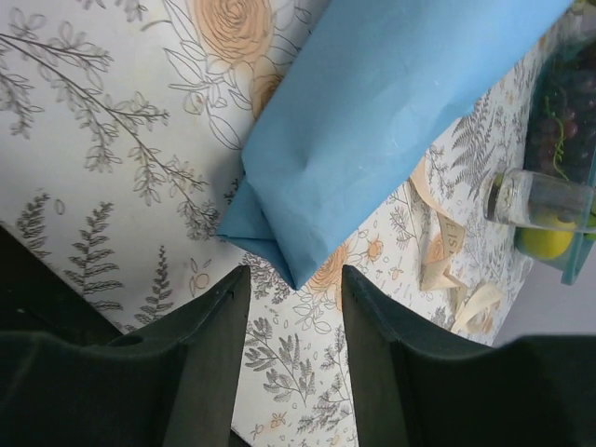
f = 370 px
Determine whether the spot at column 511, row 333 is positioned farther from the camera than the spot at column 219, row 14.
yes

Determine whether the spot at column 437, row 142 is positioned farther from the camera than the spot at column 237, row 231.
yes

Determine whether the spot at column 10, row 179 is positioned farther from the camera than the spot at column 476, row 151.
no

